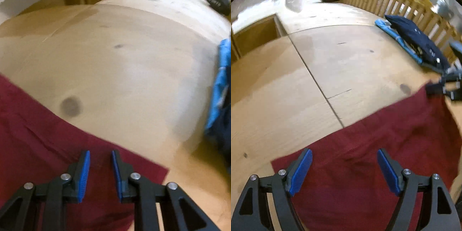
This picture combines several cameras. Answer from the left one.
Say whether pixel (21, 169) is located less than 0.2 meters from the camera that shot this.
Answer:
yes
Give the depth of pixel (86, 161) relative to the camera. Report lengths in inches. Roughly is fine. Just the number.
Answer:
4
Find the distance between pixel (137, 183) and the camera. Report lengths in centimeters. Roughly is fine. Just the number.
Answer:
7
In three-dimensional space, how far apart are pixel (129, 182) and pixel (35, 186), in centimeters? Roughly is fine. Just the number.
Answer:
6
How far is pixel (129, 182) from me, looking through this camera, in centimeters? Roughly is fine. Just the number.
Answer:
7
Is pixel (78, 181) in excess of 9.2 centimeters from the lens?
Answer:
no
